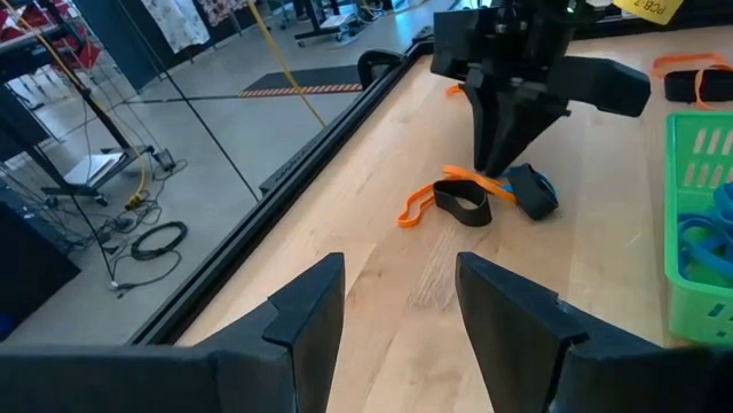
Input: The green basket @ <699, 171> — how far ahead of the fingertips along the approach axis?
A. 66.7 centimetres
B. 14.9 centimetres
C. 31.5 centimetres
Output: B.
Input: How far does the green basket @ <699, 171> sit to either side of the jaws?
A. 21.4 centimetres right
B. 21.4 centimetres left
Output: A.
